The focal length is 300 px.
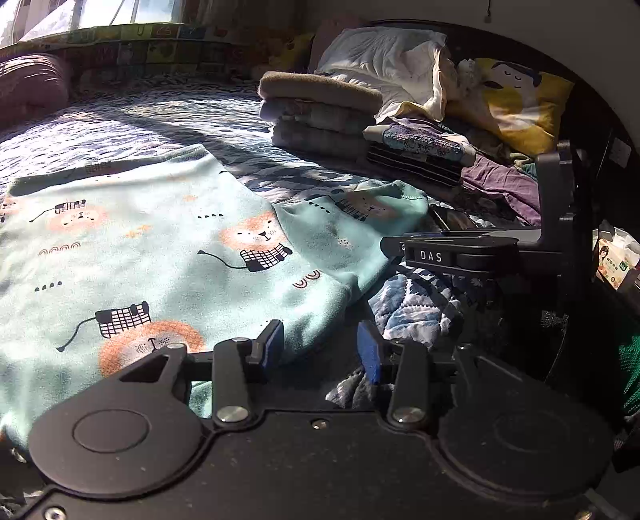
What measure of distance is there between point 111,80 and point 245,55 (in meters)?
0.859

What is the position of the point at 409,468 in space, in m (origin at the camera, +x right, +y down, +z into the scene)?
(0.017, 0.040, 0.045)

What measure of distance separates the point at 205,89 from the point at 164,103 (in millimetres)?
456

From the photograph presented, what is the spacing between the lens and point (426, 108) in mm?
773

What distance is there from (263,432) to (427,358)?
2.21 inches

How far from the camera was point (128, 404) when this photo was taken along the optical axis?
0.055 m

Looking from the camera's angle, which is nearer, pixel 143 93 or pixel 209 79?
pixel 143 93

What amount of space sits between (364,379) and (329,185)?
30.0cm

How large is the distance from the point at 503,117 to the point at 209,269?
85.3cm

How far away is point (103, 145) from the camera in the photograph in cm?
42.0

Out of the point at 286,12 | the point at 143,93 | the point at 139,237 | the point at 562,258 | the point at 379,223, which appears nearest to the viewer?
the point at 562,258

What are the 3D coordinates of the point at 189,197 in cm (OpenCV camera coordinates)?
(-14.8, -6.8, 30.5)

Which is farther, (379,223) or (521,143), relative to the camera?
(521,143)

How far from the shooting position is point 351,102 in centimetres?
52.2

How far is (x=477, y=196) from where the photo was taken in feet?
1.919

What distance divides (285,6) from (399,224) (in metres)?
1.984

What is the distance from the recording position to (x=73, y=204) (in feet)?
0.796

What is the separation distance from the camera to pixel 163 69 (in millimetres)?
1317

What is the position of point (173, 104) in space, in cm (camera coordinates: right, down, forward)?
(-54.3, -56.1, 88.7)

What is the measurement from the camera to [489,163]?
657mm

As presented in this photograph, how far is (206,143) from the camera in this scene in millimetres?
495

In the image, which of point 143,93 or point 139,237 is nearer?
point 139,237

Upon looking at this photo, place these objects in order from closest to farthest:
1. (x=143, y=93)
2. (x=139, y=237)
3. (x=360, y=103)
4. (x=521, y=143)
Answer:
(x=139, y=237)
(x=360, y=103)
(x=521, y=143)
(x=143, y=93)
